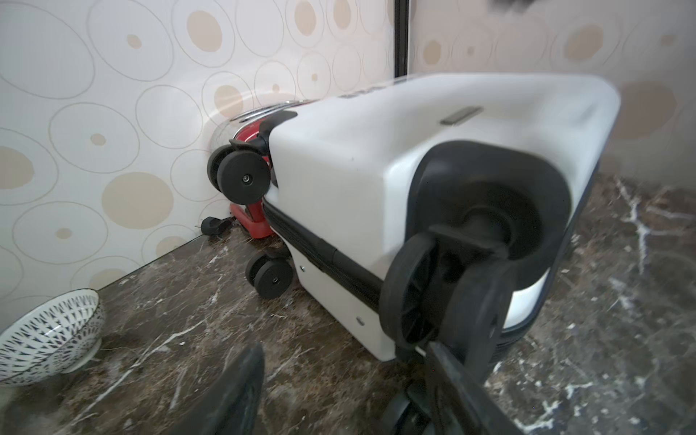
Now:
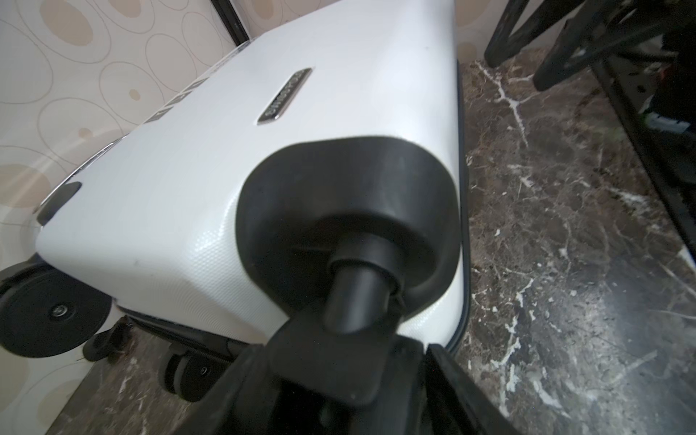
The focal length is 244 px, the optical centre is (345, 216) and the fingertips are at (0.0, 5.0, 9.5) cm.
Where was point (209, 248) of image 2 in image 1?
[401, 170]
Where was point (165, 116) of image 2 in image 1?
[354, 98]
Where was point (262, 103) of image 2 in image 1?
[441, 114]
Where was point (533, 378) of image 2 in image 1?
out of view
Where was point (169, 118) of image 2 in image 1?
[359, 100]
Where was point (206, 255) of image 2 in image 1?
[398, 172]
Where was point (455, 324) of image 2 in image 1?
[519, 318]
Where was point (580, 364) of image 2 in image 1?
out of view
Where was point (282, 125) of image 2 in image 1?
[459, 129]
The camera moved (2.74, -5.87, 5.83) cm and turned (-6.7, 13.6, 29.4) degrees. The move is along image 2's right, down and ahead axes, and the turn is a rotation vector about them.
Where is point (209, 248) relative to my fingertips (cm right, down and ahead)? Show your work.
In image 1: (401, 170)
Lens distortion: small
Corrected for the turn = (401, 170) rotated by (6.7, -13.6, -29.4) degrees = (308, 134)
Disparity in y = 134 - 248 = -114 px
Pixels from centre = 134 - 216 = -82 px
Depth = (focal length * move down - pixels from centre * move ahead) / disparity = (244 * (-5.87) - (-82) * 5.83) / (-114) = (-1432.28 - (-478.06)) / (-114) = -954.22 / (-114) = 8.4 cm
Right of the camera = (x - centre x) * depth / focal length = (209 - 345) * 8.4 / 244 = -4.7 cm
Down from the camera = (y - centre y) * depth / focal length = (248 - 216) * 8.4 / 244 = 1.1 cm
From the fingertips = (right, down, depth) - fingertips = (-4.7, 1.1, 8.4) - (0.0, 5.0, 9.5) = (-4.7, -3.9, -1.1) cm
Would closing now pinch that exact spot? no
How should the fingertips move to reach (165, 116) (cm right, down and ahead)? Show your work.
In image 1: (354, 98)
Lens distortion: small, but non-square pixels can throw off triangulation
Estimated depth ~ 21.8 cm
Right of the camera ~ -16.1 cm
Down from the camera ~ -8.4 cm
From the fingertips = (right, down, depth) - fingertips = (-16.1, -8.4, 21.8) - (0.0, 5.0, 9.5) = (-16.1, -13.4, 12.3) cm
Would closing now pinch that exact spot? no
